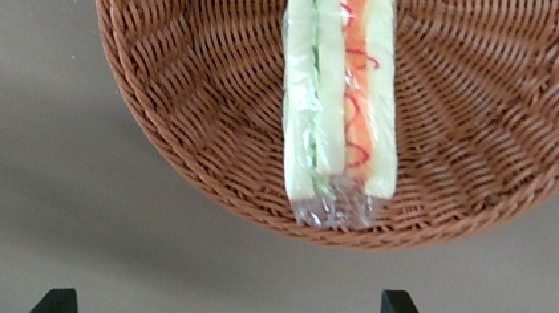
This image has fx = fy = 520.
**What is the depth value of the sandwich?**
roughly 23.3cm

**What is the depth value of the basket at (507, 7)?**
roughly 28.8cm

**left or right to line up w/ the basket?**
right

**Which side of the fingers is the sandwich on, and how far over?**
right 4.4cm

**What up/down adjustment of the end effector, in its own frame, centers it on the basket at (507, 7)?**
up 10.1cm

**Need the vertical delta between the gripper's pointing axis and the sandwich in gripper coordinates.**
up 6.7cm

